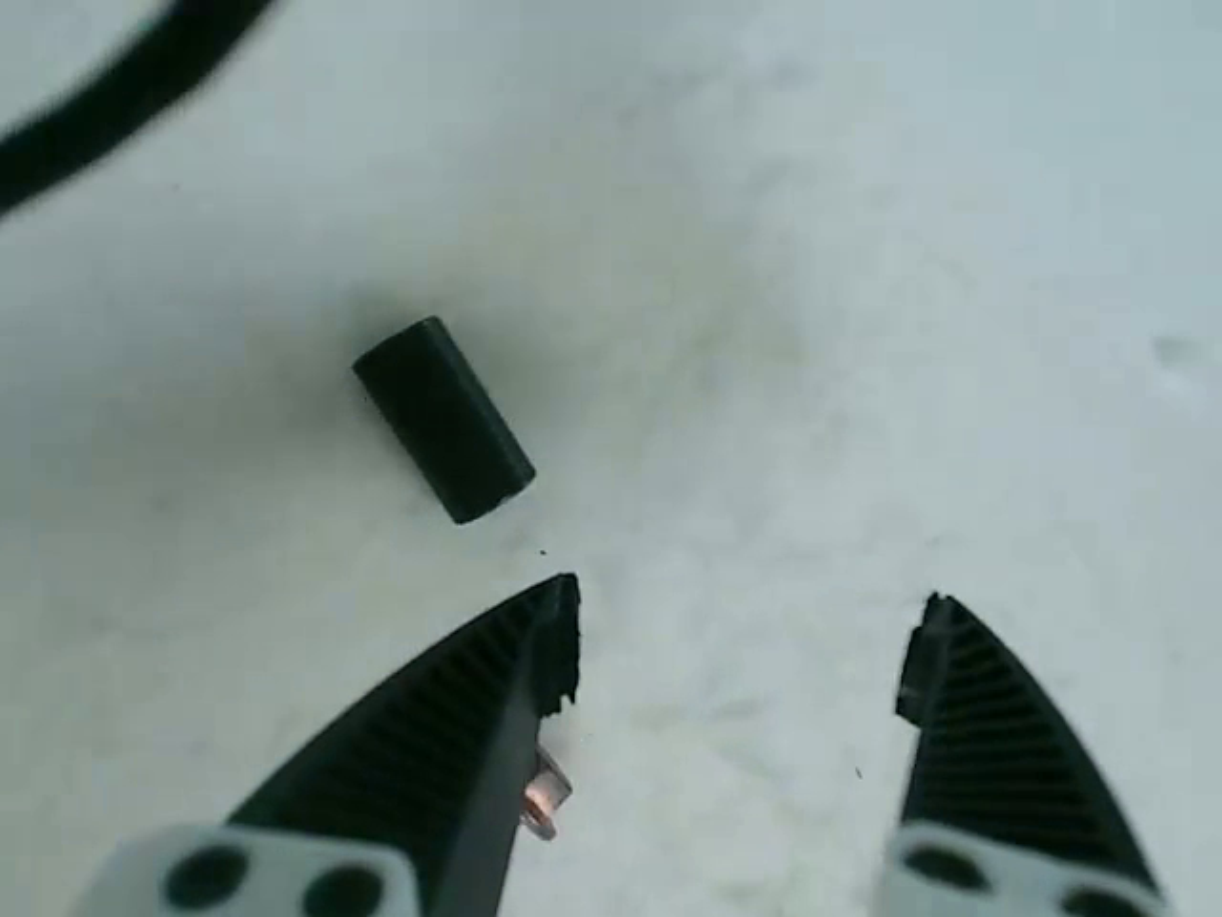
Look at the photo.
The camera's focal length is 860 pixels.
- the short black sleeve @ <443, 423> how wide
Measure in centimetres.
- 1.7 centimeters
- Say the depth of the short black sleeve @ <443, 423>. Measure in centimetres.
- 15.3 centimeters
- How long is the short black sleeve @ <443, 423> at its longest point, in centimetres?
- 3.5 centimeters
